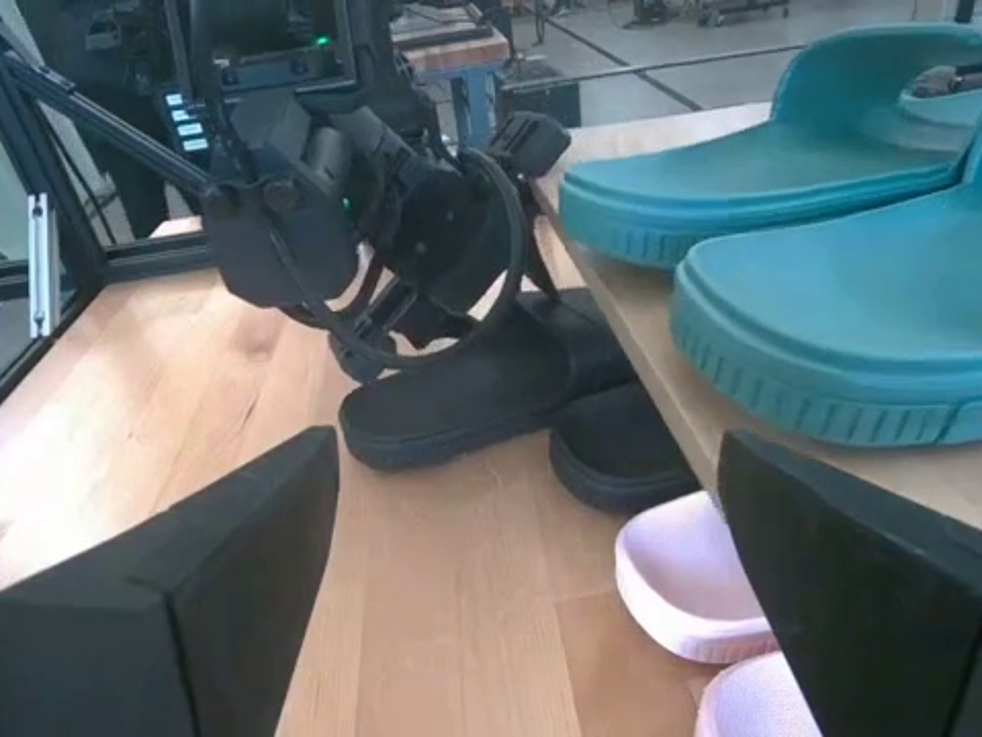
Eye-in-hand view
1. Report the distance the textured black rubber slide near column 432, row 412 lies ahead of the fingertips along the gripper's heading. I need it in inches. Roughly is fine. Write numbers in words.
Eleven inches.
2. sideways offset the textured black rubber slide near column 432, row 412 vs gripper
I need it in inches. Roughly is fine. Write numbers in words.
Left one inch.
